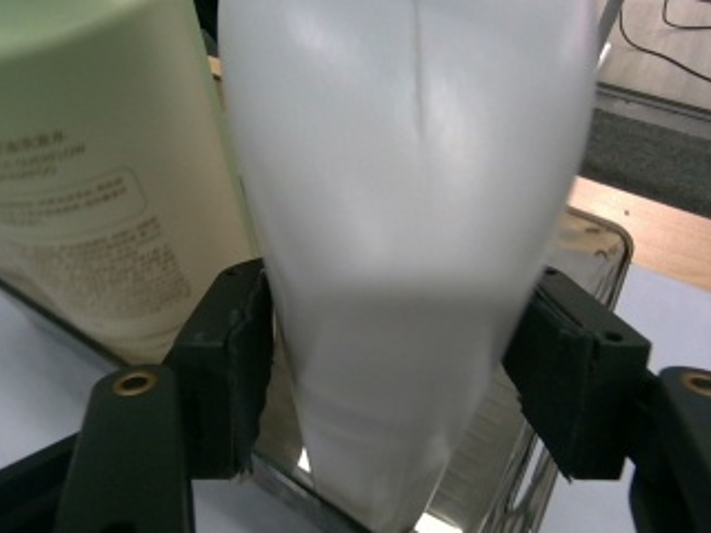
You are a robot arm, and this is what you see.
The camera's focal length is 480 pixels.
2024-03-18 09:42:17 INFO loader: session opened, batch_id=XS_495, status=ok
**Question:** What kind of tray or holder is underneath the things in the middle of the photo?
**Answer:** A shiny, clear or metallic-looking tray

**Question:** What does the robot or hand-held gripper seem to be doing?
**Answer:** Gripping a whitish plastic container

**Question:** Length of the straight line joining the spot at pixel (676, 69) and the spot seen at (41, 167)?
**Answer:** 1782 mm

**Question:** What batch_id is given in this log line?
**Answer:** The batch_id in the log line is XS_495.

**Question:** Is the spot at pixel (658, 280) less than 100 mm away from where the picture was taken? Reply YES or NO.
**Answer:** NO

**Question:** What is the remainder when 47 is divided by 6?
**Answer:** The remainder is 5, because 6 times 7 is 42 and 47 minus 42 is 5.

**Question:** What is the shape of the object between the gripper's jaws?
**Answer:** Rounded, narrowing towards the bottom

